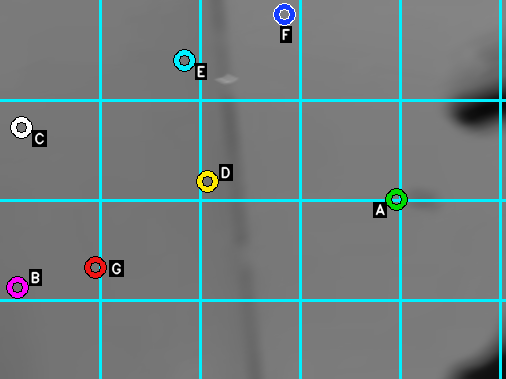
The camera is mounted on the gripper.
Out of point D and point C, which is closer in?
Point C
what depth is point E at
92.4 cm
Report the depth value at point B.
69.0 cm
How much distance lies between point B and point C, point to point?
12.0 cm
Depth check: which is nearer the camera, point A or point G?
Point G
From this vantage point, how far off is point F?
96.1 cm
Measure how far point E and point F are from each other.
12.0 cm
